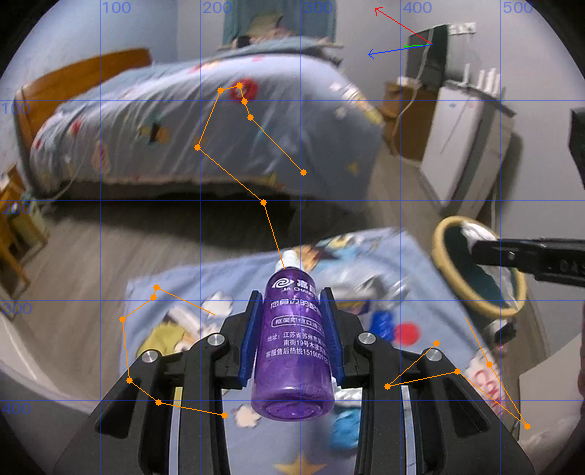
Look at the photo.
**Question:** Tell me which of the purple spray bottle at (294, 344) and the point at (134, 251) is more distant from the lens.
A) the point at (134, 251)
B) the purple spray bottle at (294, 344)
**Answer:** A) the point at (134, 251)

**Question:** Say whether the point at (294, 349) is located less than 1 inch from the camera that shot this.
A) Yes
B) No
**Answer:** B) No

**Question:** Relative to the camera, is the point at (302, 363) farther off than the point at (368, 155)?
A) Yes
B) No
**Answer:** B) No

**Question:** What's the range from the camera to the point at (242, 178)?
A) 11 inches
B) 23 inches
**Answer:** B) 23 inches

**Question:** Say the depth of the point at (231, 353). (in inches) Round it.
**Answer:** 3 inches

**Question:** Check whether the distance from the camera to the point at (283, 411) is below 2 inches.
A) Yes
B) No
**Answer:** B) No

